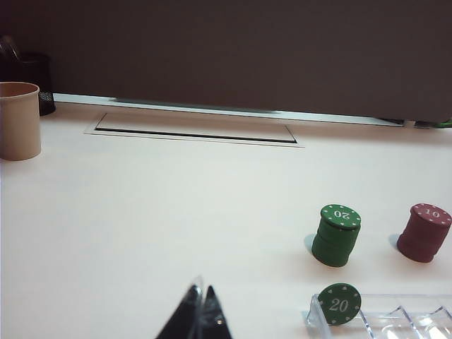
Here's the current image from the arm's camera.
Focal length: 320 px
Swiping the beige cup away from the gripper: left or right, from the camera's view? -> left
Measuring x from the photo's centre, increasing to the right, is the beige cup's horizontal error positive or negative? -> negative
